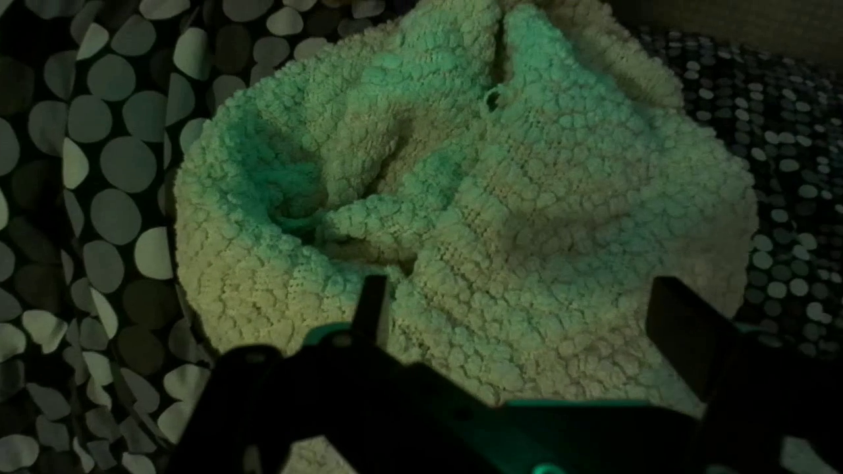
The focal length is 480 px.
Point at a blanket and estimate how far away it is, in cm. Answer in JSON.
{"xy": [527, 198], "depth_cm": 24.8}
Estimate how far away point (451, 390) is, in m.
0.091
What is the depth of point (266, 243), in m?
0.261
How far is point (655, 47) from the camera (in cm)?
43.6
